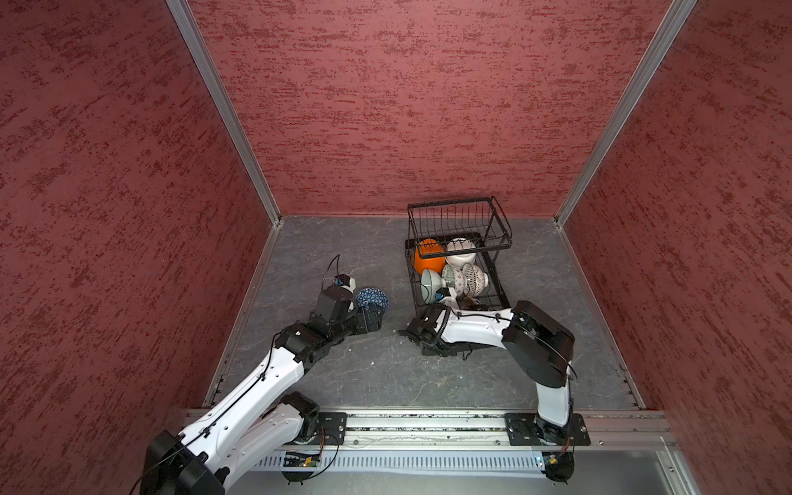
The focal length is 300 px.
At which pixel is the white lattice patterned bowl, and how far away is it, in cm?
(475, 279), 92.2 cm
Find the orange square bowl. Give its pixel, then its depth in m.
(437, 265), 1.003 m
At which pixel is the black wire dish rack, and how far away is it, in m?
(437, 230), 0.927 m
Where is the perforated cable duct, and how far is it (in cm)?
(528, 460), 71.8 cm
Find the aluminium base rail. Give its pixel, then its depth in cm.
(365, 428), 76.4 cm
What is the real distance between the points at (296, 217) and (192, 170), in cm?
47.2
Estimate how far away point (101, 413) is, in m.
0.55
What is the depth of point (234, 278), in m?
1.00
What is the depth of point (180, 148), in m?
0.75
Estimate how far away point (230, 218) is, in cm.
96.6
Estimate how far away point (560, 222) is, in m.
1.27
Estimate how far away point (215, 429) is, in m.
0.42
